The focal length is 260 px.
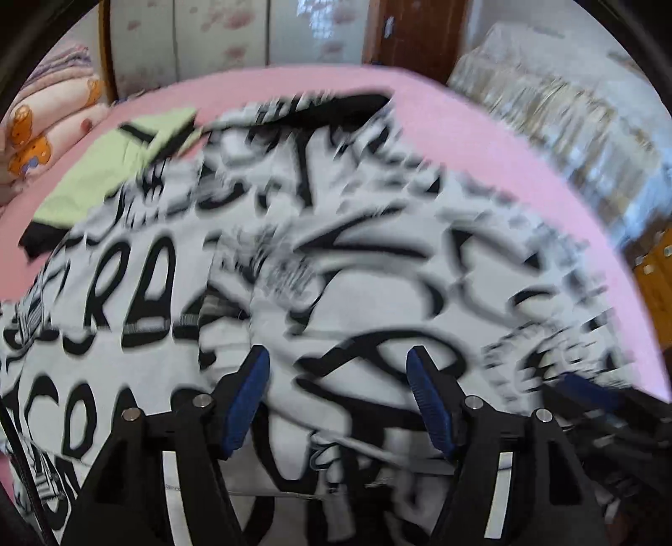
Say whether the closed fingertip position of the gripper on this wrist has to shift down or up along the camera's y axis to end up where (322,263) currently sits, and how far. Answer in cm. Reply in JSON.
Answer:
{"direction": "up", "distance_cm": 5.0}

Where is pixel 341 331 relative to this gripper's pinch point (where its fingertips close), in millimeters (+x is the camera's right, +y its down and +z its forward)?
(4, -7, 25)

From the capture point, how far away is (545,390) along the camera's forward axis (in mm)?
128

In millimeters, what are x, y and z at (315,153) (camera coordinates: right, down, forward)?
(-22, -145, 258)

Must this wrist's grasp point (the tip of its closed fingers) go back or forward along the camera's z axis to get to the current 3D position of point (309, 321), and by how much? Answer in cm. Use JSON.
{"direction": "forward", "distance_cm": 2.8}

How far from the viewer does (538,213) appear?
0.890 feet

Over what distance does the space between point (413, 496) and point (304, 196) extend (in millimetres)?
250

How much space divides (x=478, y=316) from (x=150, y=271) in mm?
256

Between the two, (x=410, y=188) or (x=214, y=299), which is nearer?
(x=214, y=299)

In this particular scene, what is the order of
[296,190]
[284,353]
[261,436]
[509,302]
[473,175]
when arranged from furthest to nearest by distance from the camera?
1. [473,175]
2. [296,190]
3. [509,302]
4. [284,353]
5. [261,436]

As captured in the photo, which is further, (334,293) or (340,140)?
(340,140)

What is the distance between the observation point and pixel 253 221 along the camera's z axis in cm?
20.7

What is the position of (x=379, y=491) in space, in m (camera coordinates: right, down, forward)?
(0.022, 0.106, 0.100)

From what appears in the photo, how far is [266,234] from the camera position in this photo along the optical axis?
0.199 m

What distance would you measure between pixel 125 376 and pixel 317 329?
140 millimetres

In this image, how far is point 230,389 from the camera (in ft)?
0.267

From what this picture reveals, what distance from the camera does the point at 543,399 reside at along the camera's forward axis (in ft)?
0.411

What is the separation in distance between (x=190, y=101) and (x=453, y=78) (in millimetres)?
1624

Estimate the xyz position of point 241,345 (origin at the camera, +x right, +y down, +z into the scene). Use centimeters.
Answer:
(-5.7, 3.7, 14.6)

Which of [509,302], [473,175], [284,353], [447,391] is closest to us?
[447,391]

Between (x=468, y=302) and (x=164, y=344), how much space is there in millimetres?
218

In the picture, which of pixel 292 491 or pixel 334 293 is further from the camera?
pixel 334 293

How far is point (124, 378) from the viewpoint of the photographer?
0.122 m

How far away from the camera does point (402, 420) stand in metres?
0.123

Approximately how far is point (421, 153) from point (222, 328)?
33.7 cm

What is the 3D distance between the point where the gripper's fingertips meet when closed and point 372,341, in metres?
0.031

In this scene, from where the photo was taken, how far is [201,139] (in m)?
0.319
